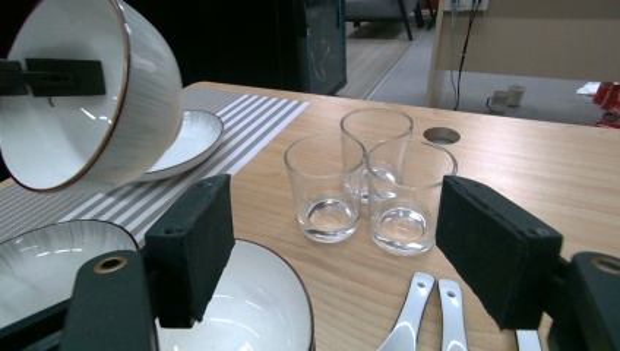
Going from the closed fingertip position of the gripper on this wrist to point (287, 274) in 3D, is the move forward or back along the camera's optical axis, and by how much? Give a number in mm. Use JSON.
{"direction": "forward", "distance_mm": 70}

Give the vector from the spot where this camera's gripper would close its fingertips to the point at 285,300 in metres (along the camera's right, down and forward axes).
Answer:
(-0.022, 0.062, 0.067)

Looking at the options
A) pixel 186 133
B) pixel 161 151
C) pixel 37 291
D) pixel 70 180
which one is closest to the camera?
pixel 70 180

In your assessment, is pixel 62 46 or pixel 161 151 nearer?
pixel 161 151

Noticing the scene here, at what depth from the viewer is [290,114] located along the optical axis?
549mm

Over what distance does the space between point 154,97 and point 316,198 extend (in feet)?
0.511

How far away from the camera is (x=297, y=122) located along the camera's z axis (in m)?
0.523

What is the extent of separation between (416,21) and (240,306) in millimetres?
3971

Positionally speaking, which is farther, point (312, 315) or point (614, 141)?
point (614, 141)

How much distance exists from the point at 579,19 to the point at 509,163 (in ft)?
4.171

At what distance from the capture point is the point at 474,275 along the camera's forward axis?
8.2cm

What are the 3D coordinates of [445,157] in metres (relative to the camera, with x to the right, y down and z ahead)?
(0.117, -0.016, 0.270)

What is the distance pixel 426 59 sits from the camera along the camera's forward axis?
266.0 cm

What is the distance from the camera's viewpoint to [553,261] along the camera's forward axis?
66mm

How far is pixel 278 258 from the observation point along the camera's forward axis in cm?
18.9

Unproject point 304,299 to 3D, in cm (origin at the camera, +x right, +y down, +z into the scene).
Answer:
(-0.2, 6.4, 16.6)

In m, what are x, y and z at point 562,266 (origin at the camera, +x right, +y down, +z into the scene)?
(0.054, 0.019, 0.067)

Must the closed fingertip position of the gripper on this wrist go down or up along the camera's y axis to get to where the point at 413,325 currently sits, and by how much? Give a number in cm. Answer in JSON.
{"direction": "down", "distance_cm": 9.8}

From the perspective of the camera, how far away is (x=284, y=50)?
149.2 centimetres

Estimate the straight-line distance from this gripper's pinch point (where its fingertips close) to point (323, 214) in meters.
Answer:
0.176

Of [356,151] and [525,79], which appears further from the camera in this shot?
[525,79]

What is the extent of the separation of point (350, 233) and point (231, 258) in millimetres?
141

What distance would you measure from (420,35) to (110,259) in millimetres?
3681

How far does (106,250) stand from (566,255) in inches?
16.36

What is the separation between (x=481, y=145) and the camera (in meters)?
0.422

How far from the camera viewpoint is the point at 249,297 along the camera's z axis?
0.657 feet

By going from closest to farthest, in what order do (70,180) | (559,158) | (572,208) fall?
(70,180), (572,208), (559,158)
